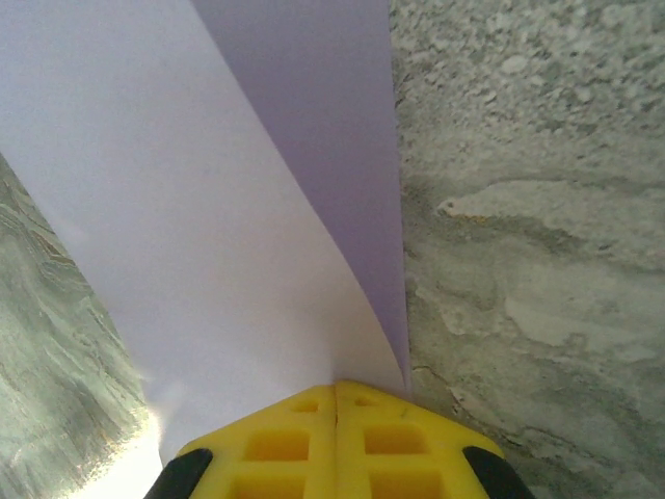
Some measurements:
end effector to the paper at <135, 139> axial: 4.0 cm
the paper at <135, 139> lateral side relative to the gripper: Left
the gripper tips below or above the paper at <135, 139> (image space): Below
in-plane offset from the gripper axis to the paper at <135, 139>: 5.3 cm to the left, 5.3 cm up
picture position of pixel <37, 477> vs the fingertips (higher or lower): Lower
